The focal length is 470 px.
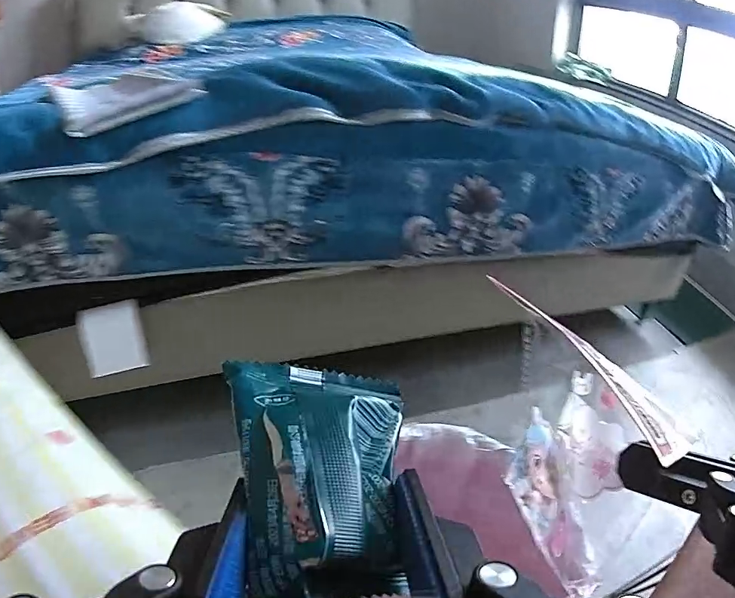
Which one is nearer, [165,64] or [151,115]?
[151,115]

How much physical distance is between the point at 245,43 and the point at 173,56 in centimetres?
29.6

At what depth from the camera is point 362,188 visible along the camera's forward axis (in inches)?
22.37

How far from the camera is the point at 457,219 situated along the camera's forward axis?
0.65 metres

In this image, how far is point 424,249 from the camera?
0.65m

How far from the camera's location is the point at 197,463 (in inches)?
26.61

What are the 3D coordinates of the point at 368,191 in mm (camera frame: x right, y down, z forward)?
(2, -135, 574)

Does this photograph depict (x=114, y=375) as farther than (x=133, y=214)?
Yes

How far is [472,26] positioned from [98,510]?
287.4cm

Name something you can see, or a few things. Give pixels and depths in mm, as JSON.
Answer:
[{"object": "green snack wrapper", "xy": [320, 473], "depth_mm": 101}]

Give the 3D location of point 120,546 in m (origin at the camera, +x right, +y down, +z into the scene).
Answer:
(-0.116, 0.112, 0.172)

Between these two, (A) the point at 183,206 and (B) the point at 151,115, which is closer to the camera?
(B) the point at 151,115

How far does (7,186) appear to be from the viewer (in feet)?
1.28

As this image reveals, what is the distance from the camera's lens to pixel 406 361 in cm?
94.4

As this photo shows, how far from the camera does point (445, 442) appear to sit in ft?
1.43

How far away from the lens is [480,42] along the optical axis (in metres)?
2.41

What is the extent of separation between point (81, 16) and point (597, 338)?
247.0cm

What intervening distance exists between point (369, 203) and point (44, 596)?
1.746 feet
